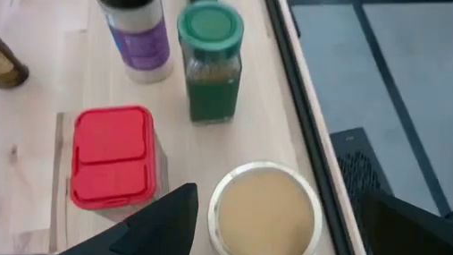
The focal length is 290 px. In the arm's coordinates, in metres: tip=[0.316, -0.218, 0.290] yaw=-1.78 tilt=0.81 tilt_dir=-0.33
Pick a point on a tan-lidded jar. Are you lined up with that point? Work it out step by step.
Tan-lidded jar: at (264, 208)
Going straight down, the gripper lands at: (263, 220)
Gap right in the picture ≈ 0.001 m
Gap up in the picture ≈ 0.005 m
Picture right, in the arm's axes = (cos(yaw), sin(yaw)) = (cos(-1.78), sin(-1.78)) = (-0.208, -0.978)
Picture up, in the arm's axes = (-sin(yaw), cos(yaw)) = (0.978, -0.208)
Move = gap right · picture right + gap up · picture up = 0.001 · (-0.208, -0.978) + 0.005 · (0.978, -0.208) = (0.005, -0.002) m
New position = tip + move = (0.316, -0.218) + (0.005, -0.002) = (0.321, -0.220) m
Length of the move = √(0.005² + (-0.002)²) = 0.005 m
Lined up (within 0.02 m)? 0.005 < 0.02, so yes
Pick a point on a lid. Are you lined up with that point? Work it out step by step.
Lid: at (113, 165)
Going straight down, the gripper lands at: (263, 220)
Gap right in the picture ≈ -0.086 m
Gap up in the picture ≈ 0.035 m
Picture right, in the arm's axes = (cos(yaw), sin(yaw)) = (cos(-1.78), sin(-1.78)) = (-0.208, -0.978)
Picture up, in the arm's axes = (-sin(yaw), cos(yaw)) = (0.978, -0.208)
Move = gap right · picture right + gap up · picture up = -0.086 · (-0.208, -0.978) + 0.035 · (0.978, -0.208) = (0.052, 0.077) m
New position = tip + move = (0.316, -0.218) + (0.052, 0.077) = (0.368, -0.141) m
Length of the move = √(0.052² + 0.077²) = 0.093 m
Lined up (within 0.02 m)? 0.093 ≥ 0.02, so no
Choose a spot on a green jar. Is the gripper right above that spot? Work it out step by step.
Green jar: at (209, 22)
Going straight down, the gripper lands at: (263, 220)
Gap right in the picture ≈ -0.035 m
Gap up in the picture ≈ 0.128 m
Picture right, in the arm's axes = (cos(yaw), sin(yaw)) = (cos(-1.78), sin(-1.78)) = (-0.208, -0.978)
Picture up, in the arm's axes = (-sin(yaw), cos(yaw)) = (0.978, -0.208)
Move = gap right · picture right + gap up · picture up = -0.035 · (-0.208, -0.978) + 0.128 · (0.978, -0.208) = (0.132, 0.008) m
New position = tip + move = (0.316, -0.218) + (0.132, 0.008) = (0.448, -0.210) m
Length of the move = √(0.132² + 0.008²) = 0.132 m
Lined up (within 0.02 m)? 0.132 ≥ 0.02, so no
